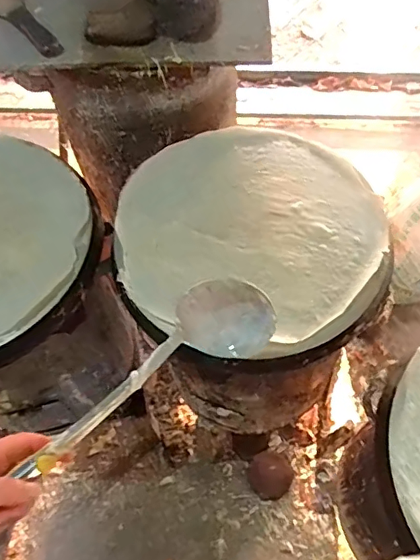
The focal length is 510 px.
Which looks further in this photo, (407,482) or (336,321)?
(336,321)

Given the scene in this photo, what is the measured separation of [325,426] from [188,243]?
0.928 metres

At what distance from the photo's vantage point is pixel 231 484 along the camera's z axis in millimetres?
1359

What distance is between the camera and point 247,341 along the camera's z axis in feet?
1.734

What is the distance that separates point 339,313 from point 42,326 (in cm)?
39.7

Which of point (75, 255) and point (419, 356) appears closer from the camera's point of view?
point (419, 356)

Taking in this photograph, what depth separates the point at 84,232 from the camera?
0.754 meters

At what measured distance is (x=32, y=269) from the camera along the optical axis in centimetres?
73.6

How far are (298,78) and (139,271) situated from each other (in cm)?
192.4

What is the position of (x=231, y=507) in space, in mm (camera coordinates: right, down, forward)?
(58, 597, 1330)

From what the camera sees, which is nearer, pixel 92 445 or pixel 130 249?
pixel 130 249

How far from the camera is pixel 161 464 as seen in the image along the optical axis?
1397 mm

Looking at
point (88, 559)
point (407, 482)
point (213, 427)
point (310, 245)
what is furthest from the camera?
point (88, 559)

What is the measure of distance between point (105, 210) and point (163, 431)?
25.37 inches

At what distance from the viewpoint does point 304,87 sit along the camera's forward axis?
2.300 metres

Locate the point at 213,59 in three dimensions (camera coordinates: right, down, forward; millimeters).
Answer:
(7, -372, 866)

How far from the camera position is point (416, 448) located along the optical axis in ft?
1.916

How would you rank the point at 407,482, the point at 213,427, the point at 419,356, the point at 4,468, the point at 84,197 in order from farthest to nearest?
the point at 213,427 > the point at 84,197 > the point at 419,356 > the point at 407,482 > the point at 4,468

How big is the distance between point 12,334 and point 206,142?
40.8 centimetres

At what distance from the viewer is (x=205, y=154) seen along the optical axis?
811 millimetres

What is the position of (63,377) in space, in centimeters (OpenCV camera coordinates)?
(-25.7, 17.2, 91.4)

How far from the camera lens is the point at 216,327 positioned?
522 millimetres

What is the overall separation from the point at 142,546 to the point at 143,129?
102.2cm
